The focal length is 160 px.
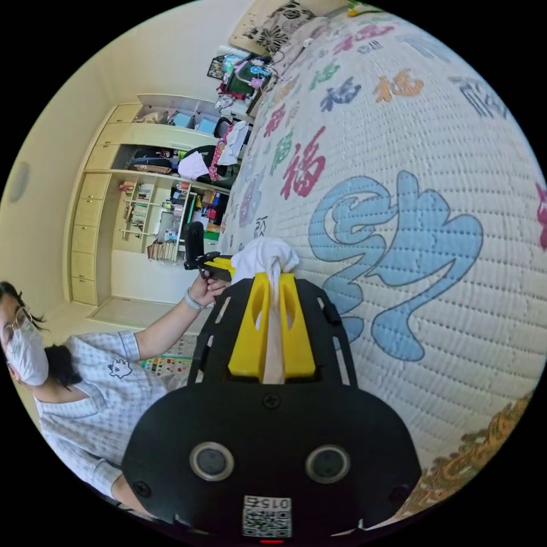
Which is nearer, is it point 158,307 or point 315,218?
point 315,218

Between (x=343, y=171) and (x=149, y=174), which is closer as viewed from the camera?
(x=343, y=171)

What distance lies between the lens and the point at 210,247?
241.1cm

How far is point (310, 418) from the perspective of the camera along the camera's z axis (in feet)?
0.128

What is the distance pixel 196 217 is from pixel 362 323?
2.947 m

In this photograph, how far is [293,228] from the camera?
221 mm

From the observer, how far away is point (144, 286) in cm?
255.0

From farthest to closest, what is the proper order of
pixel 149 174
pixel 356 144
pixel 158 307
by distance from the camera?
pixel 158 307
pixel 149 174
pixel 356 144

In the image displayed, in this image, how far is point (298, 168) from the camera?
0.741 feet

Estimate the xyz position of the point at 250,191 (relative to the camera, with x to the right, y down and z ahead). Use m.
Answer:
(-0.074, -0.270, 0.459)

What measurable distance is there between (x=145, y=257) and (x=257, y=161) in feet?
10.193

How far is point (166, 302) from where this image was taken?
2824 millimetres

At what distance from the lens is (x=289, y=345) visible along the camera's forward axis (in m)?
0.068

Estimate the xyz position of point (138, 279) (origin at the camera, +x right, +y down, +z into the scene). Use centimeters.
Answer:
(-265.4, 3.3, 246.6)

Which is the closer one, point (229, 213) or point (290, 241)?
point (290, 241)

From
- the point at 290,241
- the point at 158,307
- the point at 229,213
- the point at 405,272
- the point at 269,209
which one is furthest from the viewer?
the point at 158,307

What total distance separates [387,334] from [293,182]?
248 millimetres

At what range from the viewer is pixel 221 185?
2280 mm

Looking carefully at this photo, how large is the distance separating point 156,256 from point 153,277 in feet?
2.514

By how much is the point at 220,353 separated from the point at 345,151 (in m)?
0.221

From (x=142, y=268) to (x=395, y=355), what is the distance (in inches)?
139.71

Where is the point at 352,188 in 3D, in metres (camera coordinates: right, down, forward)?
(0.078, -0.089, 0.134)

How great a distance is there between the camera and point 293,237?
219 millimetres
